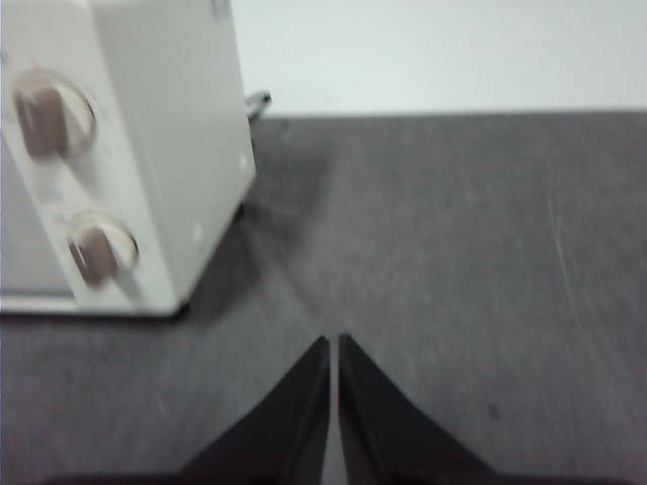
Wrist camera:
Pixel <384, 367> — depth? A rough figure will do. 269 mm
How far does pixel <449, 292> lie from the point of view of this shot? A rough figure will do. 325 mm
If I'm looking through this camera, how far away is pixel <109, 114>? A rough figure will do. 210 mm
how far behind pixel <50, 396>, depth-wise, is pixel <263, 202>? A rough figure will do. 192 mm
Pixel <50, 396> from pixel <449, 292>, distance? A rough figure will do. 258 mm
